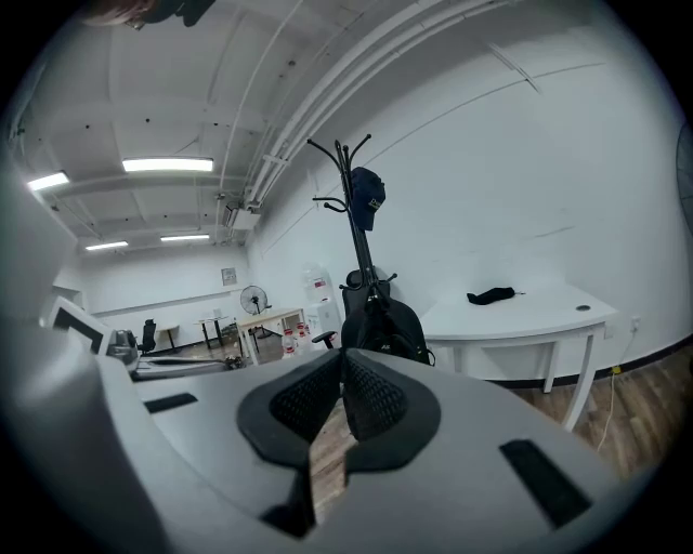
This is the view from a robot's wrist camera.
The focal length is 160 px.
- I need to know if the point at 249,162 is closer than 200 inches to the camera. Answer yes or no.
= yes
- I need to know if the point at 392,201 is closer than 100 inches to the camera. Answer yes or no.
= yes
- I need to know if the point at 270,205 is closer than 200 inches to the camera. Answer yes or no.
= yes
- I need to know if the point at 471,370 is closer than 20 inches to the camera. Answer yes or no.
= no
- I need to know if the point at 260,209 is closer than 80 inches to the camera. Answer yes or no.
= no
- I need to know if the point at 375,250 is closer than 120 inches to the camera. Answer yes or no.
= yes
